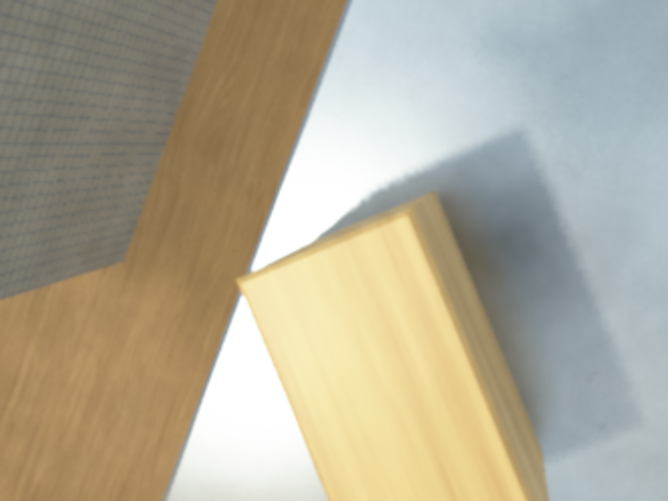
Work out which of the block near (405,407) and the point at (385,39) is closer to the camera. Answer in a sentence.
The nearer to the camera, of the block near (405,407) and the point at (385,39), is the block near (405,407).
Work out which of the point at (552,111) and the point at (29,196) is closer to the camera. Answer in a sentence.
The nearer to the camera, of the point at (552,111) and the point at (29,196), is the point at (552,111).
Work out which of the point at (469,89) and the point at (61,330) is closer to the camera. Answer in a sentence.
The nearer to the camera, of the point at (469,89) and the point at (61,330), is the point at (469,89).
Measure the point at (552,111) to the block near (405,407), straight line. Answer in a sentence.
The point at (552,111) and the block near (405,407) sit about 4.2 inches from each other.
